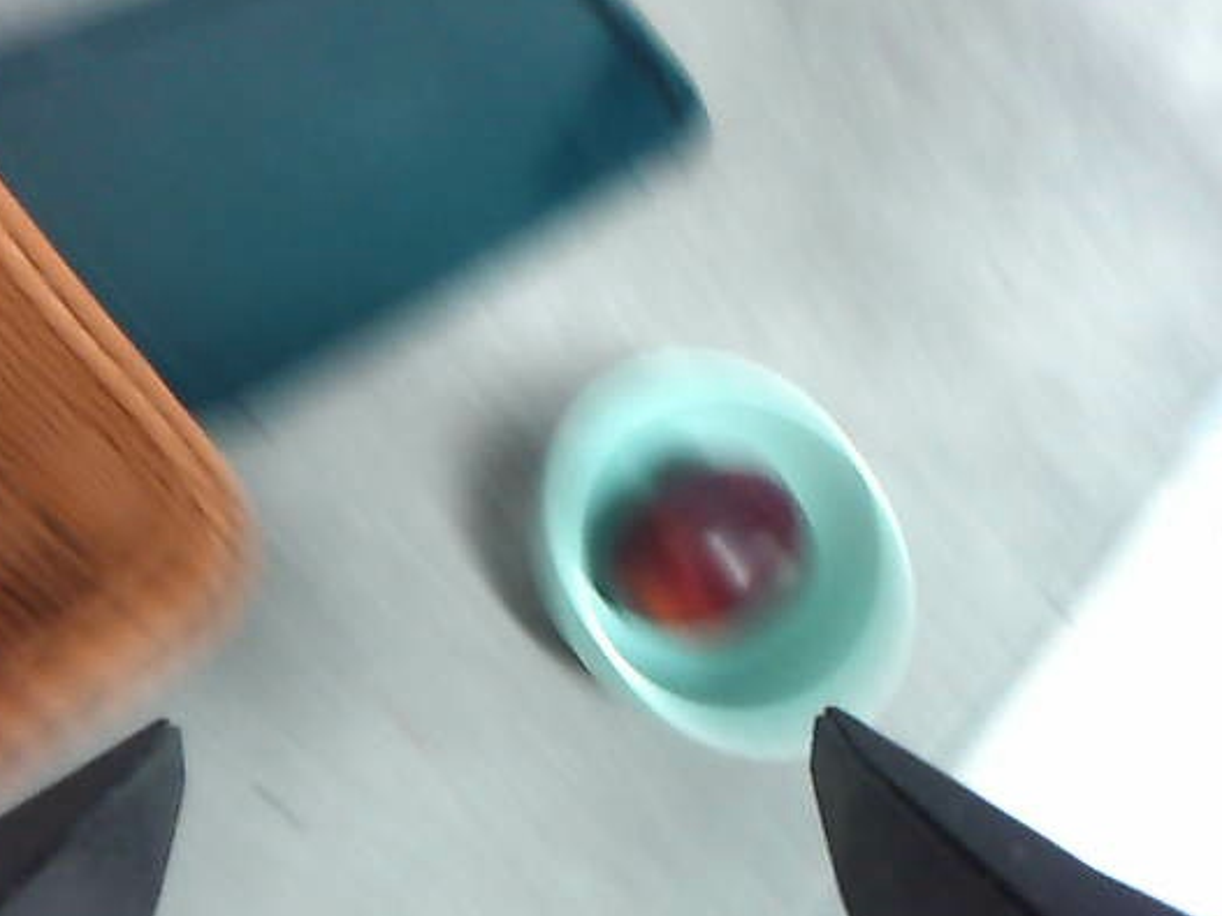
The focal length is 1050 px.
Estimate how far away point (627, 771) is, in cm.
35.1
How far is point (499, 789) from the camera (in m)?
0.334
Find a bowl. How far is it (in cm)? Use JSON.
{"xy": [750, 692], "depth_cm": 34.5}
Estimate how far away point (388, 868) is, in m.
0.315
